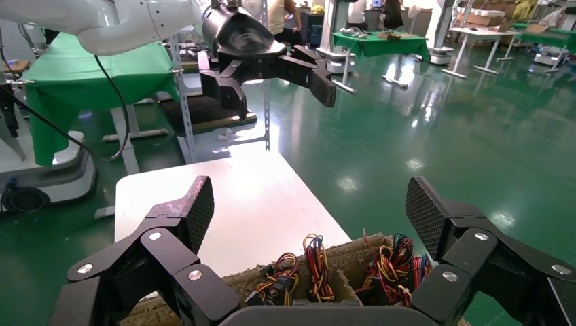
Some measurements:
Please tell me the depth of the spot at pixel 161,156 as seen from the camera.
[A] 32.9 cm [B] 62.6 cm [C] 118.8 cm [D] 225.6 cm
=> [D] 225.6 cm
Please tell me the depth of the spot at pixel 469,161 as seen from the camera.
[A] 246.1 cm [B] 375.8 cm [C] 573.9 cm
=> [A] 246.1 cm
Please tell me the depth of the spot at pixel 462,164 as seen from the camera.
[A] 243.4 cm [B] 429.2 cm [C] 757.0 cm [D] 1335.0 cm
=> [A] 243.4 cm
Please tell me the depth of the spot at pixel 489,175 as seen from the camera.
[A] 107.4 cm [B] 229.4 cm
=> [B] 229.4 cm
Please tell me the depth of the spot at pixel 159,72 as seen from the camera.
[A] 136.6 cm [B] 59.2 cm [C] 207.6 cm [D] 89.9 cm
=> [A] 136.6 cm
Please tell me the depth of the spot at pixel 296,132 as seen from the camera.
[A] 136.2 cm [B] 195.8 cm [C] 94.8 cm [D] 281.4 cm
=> [D] 281.4 cm
